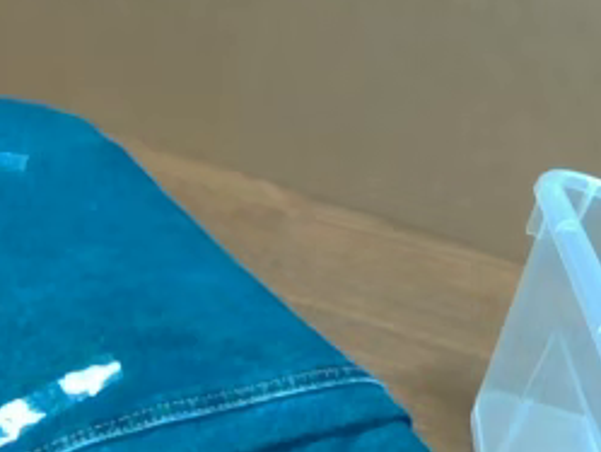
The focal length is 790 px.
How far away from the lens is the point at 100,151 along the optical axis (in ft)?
1.473

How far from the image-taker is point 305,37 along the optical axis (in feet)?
1.898

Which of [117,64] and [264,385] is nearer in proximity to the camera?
[264,385]

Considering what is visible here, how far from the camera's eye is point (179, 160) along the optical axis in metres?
0.613

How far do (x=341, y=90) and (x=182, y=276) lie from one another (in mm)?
268

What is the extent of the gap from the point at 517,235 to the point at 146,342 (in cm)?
37.9

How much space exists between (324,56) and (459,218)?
16.2 centimetres

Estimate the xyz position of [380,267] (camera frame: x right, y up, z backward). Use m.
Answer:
(0.056, -0.029, -0.548)

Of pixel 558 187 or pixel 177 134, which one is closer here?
pixel 558 187

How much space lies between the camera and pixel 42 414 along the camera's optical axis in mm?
281

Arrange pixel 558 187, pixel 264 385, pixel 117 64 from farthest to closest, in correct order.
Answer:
1. pixel 117 64
2. pixel 558 187
3. pixel 264 385

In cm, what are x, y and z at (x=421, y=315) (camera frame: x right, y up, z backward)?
(7.8, -5.8, -50.5)

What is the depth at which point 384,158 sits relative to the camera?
605mm

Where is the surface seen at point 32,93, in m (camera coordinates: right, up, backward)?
(-0.207, 0.101, -0.622)

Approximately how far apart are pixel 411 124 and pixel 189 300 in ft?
0.970

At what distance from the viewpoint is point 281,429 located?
0.306 metres

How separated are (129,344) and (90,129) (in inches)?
7.46

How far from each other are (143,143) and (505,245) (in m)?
0.295

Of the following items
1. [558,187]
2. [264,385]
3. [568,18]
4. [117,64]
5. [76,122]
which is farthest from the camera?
[117,64]

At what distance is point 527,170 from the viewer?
1.953 ft

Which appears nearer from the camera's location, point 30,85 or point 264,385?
point 264,385

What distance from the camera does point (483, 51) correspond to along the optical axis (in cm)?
56.7

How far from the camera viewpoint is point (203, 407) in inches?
11.80
